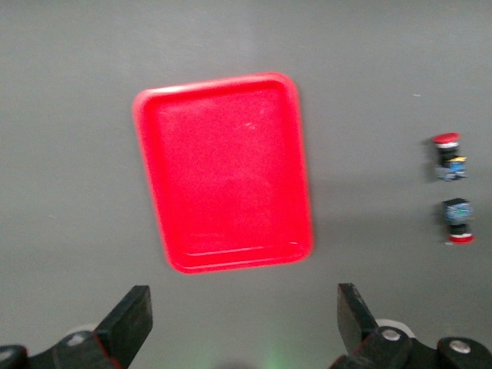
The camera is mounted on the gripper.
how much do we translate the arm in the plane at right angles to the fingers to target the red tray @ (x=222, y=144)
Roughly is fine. Move 7 centimeters to the left and 10 centimeters up.
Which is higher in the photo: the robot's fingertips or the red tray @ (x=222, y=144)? The red tray @ (x=222, y=144) is higher in the photo.
